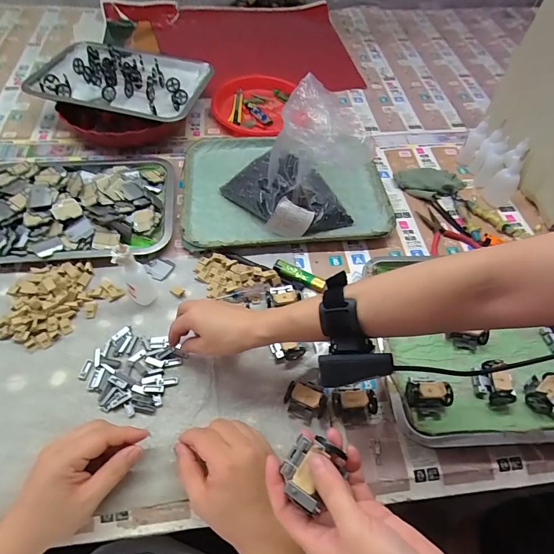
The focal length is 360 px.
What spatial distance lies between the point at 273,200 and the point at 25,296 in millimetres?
377

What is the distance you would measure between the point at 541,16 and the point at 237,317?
62.4 cm

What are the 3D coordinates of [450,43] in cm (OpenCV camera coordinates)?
(49.2, -66.4, 101.4)

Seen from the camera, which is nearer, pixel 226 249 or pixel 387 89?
pixel 226 249

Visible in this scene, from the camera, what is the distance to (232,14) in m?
1.060

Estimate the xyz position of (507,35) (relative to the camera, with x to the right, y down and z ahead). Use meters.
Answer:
(0.672, -0.705, 1.041)

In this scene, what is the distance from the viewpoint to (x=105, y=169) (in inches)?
24.80

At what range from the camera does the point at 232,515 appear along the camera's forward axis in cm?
31.3

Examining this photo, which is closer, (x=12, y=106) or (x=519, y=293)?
(x=519, y=293)

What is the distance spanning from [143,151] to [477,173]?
0.649 metres

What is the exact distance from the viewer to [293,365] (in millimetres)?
450

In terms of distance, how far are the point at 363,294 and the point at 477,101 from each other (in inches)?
30.68

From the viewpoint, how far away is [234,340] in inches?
14.68

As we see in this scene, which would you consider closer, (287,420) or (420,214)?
(287,420)

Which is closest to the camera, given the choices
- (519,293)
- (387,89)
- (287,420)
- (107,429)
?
(519,293)

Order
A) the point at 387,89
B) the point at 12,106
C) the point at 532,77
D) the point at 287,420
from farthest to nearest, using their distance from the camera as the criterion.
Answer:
the point at 387,89 > the point at 12,106 > the point at 532,77 > the point at 287,420

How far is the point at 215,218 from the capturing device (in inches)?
23.63

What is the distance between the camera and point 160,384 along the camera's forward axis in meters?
0.431

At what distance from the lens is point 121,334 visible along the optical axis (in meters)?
0.469

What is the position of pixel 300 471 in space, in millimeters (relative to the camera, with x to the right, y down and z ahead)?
(17, 143, 262)

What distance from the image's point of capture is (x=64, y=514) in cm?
31.4

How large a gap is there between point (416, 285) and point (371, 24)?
107.1 centimetres
